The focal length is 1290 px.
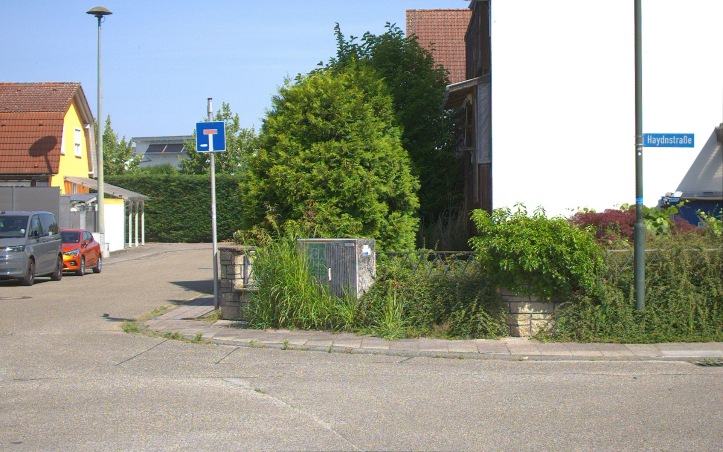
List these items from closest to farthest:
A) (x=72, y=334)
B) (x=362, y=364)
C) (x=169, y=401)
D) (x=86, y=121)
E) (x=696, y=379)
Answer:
(x=169, y=401) → (x=696, y=379) → (x=362, y=364) → (x=72, y=334) → (x=86, y=121)

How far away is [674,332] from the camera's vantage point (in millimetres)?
13731

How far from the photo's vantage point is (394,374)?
11712 millimetres

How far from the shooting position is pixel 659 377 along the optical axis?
11414 mm

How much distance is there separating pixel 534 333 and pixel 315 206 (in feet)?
25.2

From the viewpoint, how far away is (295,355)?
44.1 ft

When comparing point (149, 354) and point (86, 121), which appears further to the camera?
point (86, 121)

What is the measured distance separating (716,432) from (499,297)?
236 inches

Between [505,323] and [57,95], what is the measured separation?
5322cm

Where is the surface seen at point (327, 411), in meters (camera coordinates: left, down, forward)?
(0.23, 1.40, 9.59)

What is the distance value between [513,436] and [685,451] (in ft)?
3.77

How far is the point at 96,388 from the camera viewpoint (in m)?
10.9

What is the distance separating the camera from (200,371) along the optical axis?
1199 cm

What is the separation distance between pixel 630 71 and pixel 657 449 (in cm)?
1389

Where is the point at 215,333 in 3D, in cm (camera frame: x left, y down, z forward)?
(173, 134, 1557)

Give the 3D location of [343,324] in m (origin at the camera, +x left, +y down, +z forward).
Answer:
(0.19, 1.25, 15.79)

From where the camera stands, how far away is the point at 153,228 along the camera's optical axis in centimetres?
7990

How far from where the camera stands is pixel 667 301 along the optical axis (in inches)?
550

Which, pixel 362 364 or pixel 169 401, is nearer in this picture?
pixel 169 401

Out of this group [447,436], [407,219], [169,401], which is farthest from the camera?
[407,219]

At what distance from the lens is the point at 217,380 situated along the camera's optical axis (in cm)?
1153

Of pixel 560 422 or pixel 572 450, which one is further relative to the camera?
pixel 560 422

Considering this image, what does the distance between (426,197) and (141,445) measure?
1860cm
